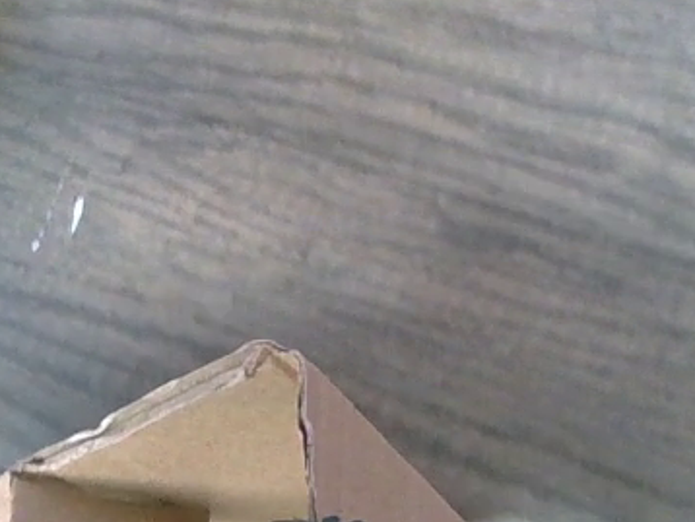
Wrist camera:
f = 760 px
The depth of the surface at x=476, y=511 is 0.186 meters.
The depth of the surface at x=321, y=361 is 0.207 meters.
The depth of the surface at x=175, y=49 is 0.247 meters.
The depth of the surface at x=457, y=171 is 0.210 meters.
